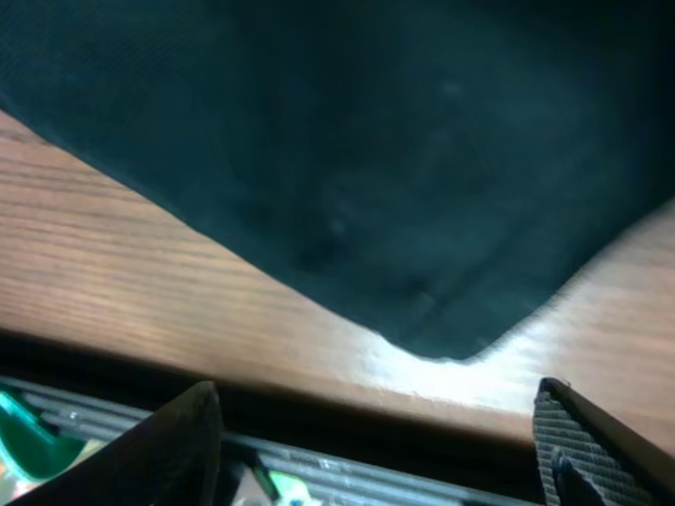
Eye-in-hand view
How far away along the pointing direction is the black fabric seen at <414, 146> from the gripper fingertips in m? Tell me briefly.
About 0.022 meters.
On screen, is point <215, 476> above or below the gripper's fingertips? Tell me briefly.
Point <215, 476> appears below the gripper's fingertips in the picture.
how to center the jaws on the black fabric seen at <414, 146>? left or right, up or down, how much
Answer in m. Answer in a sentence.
Move 0.008 meters to the right and 0.052 meters up to align with the black fabric seen at <414, 146>.
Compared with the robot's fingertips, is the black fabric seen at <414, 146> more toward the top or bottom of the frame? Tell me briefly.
The black fabric seen at <414, 146> is closer to the top edge than the robot's fingertips.
